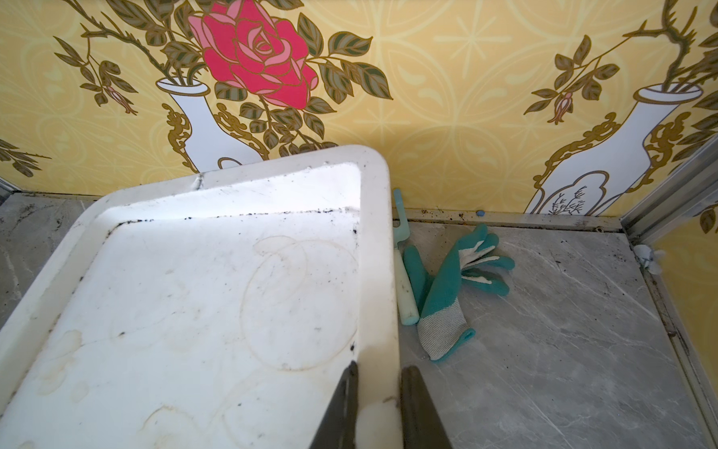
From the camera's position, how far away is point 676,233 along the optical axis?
368 millimetres

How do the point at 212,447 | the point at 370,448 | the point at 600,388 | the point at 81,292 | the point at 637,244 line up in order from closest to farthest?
the point at 370,448 < the point at 212,447 < the point at 81,292 < the point at 600,388 < the point at 637,244

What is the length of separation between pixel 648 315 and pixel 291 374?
458 millimetres

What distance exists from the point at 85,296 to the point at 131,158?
38.7cm

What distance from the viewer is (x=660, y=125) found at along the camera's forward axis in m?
0.298

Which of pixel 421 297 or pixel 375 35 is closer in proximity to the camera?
pixel 375 35

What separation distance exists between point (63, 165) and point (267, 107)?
0.431 m

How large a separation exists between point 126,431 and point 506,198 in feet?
1.503

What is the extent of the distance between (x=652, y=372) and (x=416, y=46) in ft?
1.448

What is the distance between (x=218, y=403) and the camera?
0.410 feet

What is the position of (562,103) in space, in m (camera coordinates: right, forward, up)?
(0.229, 0.292, 0.126)

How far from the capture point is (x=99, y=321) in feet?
0.548

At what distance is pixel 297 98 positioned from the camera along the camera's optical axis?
13.58 inches

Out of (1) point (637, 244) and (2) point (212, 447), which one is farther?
(1) point (637, 244)

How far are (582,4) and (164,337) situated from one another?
0.379 m

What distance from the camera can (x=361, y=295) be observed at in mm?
109

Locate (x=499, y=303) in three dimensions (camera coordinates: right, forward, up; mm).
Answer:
(190, 354, -99)

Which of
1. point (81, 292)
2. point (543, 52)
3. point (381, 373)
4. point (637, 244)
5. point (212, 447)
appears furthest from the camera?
point (637, 244)

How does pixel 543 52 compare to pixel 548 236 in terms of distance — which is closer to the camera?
pixel 543 52

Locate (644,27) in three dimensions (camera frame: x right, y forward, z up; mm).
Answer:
(251, 225, 162)

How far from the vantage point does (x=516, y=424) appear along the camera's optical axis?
288mm

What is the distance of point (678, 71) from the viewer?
249 mm

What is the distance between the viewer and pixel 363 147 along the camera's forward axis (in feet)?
0.512
